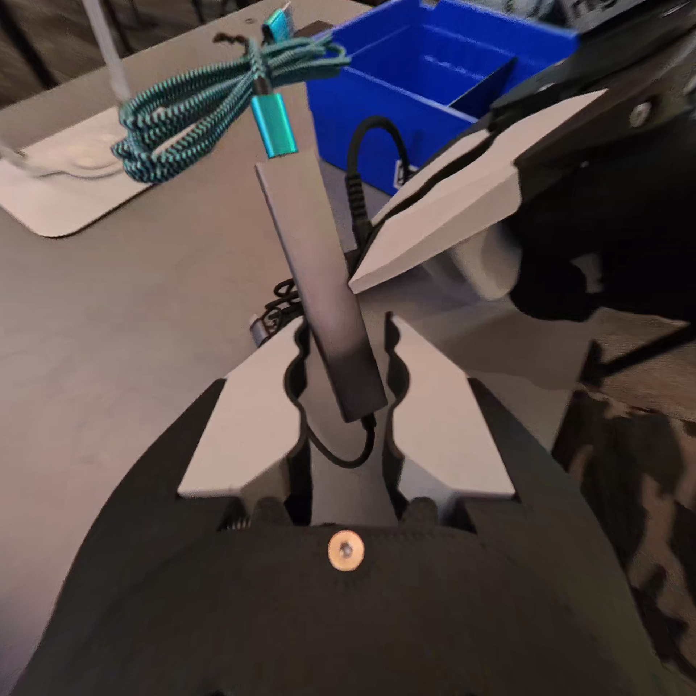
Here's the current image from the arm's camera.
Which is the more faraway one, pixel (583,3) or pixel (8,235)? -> pixel (8,235)
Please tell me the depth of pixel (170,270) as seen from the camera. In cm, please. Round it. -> 28
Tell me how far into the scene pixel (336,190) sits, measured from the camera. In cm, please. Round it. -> 34
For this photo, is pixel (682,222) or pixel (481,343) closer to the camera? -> pixel (682,222)
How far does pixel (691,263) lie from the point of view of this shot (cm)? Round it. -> 13
